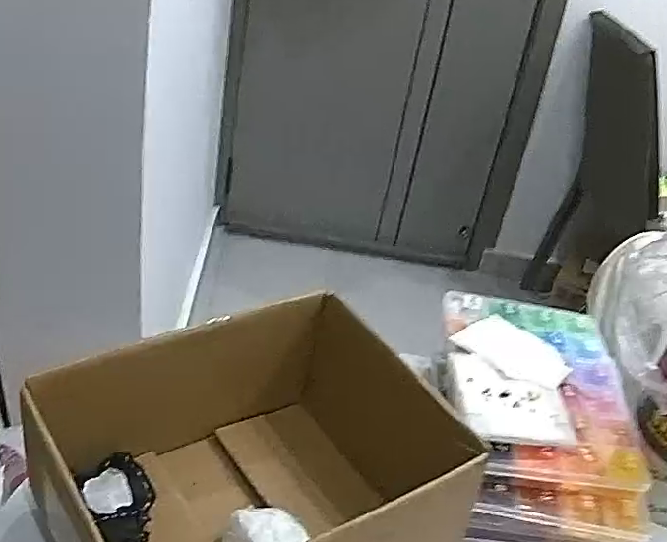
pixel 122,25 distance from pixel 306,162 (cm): 115
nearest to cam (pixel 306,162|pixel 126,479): pixel 126,479
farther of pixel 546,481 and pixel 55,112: pixel 55,112
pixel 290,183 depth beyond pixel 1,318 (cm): 94
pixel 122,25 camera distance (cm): 84
